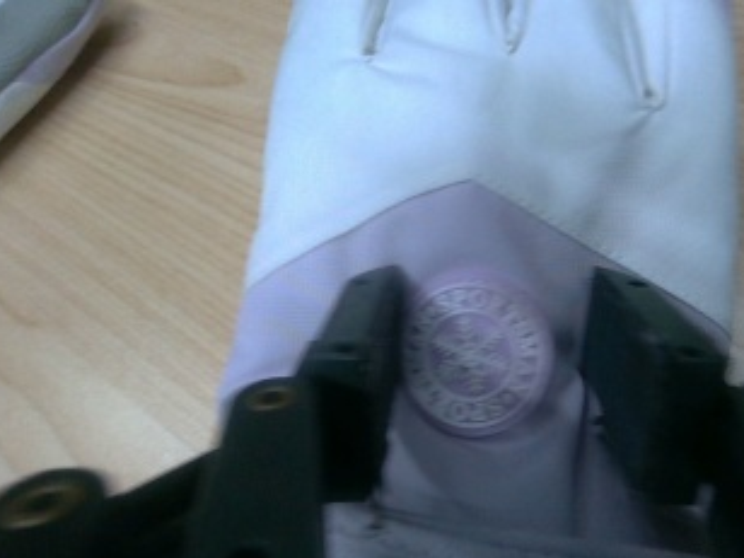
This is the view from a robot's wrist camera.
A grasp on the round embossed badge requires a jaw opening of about 2.6 centimeters.
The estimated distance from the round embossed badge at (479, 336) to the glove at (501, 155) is 3.4 centimeters.
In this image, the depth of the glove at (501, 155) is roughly 9.7 centimeters.
